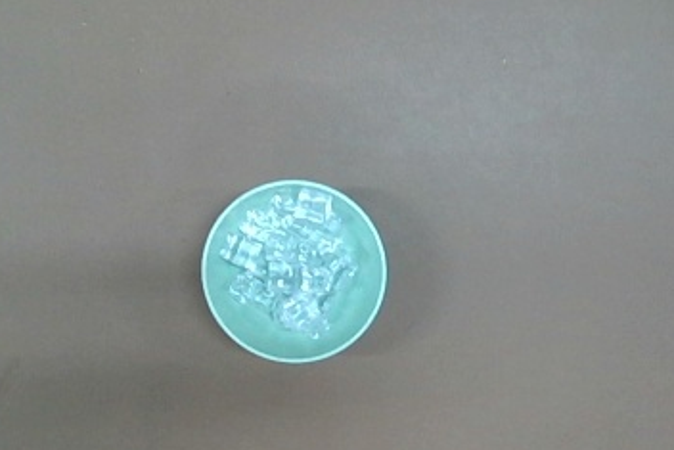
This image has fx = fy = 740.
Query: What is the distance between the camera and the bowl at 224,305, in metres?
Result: The bowl at 224,305 sits about 0.557 metres away.
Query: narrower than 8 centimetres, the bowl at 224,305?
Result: no
